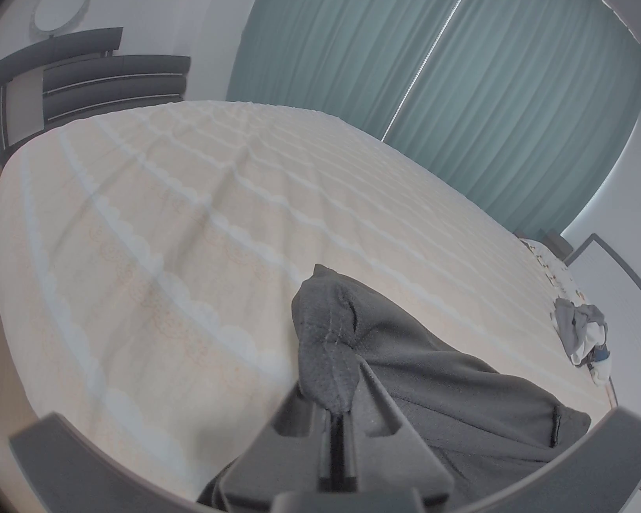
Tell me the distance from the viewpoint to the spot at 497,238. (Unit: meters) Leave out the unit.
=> 0.644
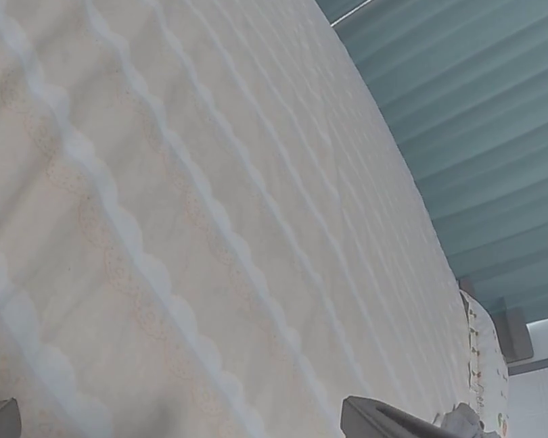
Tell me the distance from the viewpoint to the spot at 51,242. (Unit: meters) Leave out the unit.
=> 0.134
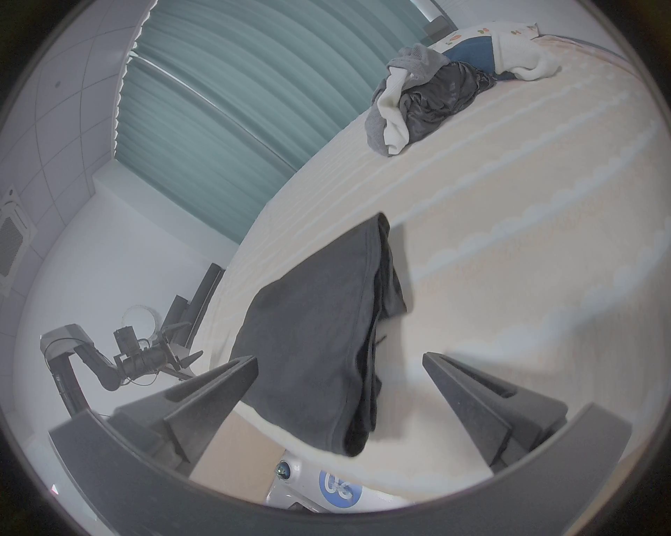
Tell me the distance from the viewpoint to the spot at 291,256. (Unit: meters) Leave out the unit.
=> 0.366
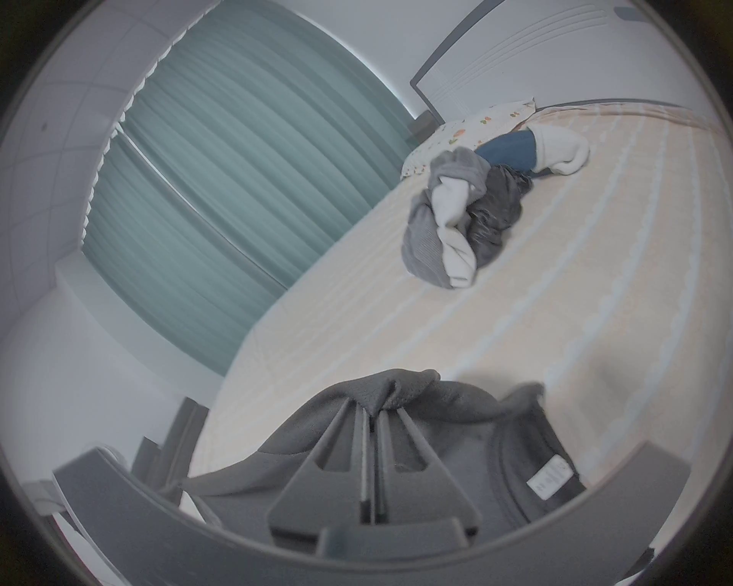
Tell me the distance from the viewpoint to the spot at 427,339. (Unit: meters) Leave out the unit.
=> 0.257
